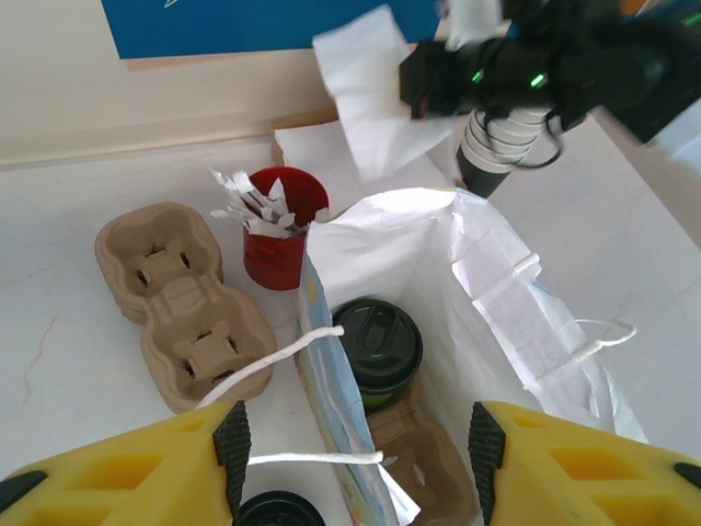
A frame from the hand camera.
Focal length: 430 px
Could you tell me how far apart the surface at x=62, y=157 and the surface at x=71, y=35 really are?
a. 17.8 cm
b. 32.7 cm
a. 17.8 cm
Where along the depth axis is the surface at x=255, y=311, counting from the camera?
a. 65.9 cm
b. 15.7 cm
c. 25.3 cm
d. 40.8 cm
d. 40.8 cm
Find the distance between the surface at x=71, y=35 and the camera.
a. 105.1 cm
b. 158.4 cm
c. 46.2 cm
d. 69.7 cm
c. 46.2 cm
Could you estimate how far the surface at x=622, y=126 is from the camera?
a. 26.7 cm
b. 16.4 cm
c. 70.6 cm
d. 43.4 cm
a. 26.7 cm
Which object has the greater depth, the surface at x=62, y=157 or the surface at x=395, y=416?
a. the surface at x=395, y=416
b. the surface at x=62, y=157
b. the surface at x=62, y=157
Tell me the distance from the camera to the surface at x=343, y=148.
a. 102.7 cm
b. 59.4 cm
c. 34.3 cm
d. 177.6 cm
b. 59.4 cm
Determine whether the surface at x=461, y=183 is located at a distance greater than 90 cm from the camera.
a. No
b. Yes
a. No
